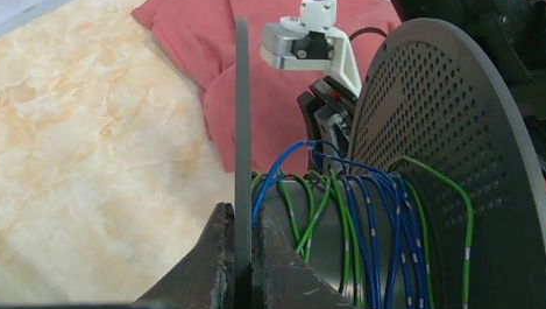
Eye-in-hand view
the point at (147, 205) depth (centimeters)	50
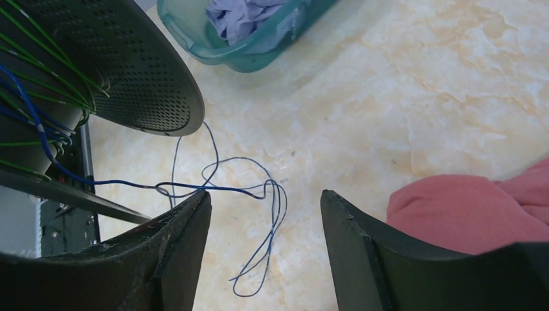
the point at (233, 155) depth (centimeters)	40
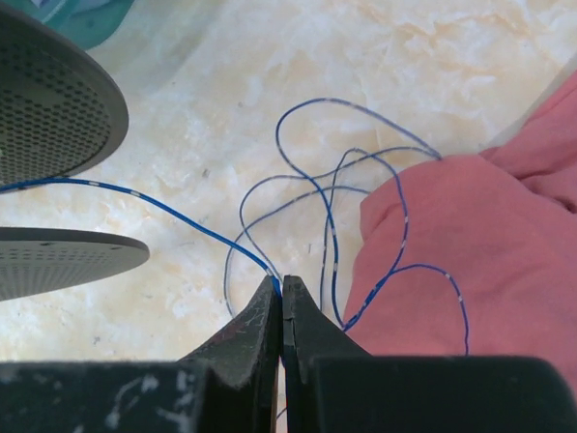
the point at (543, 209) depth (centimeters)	24
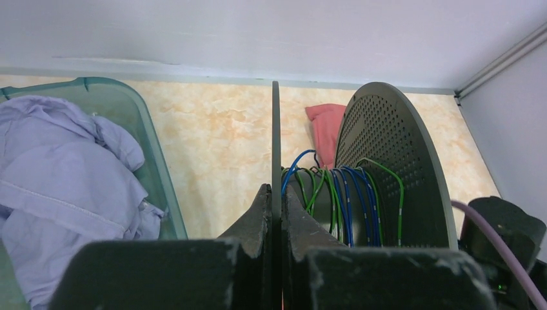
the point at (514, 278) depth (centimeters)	31
